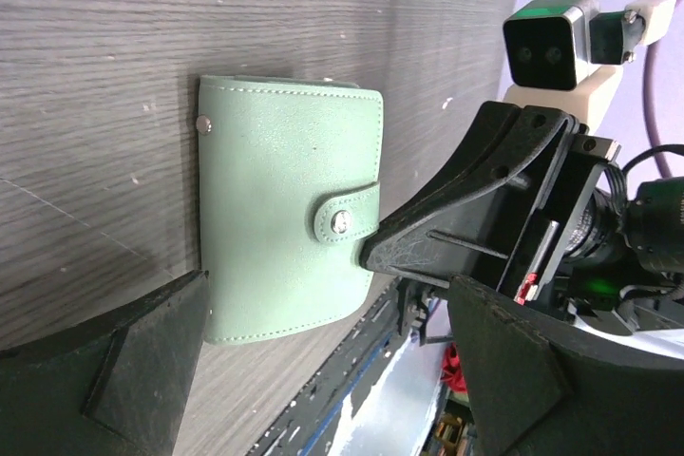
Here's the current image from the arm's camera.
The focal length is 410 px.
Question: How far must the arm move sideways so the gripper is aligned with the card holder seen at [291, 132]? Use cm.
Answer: left 1.3cm

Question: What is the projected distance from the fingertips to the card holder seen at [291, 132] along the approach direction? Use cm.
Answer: 4.0cm

